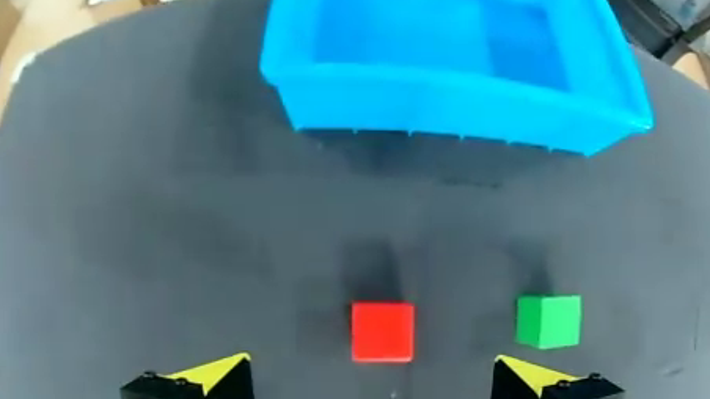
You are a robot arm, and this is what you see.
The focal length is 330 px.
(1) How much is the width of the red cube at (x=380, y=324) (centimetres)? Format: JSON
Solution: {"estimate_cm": 3.0}
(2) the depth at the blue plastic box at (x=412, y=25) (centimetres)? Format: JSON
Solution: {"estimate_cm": 21.5}
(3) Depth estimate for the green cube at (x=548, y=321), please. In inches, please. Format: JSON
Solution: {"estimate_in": 6.5}
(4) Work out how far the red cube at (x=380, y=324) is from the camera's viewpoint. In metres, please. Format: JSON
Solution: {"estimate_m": 0.160}
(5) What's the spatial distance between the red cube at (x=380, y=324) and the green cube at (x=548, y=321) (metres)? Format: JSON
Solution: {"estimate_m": 0.097}
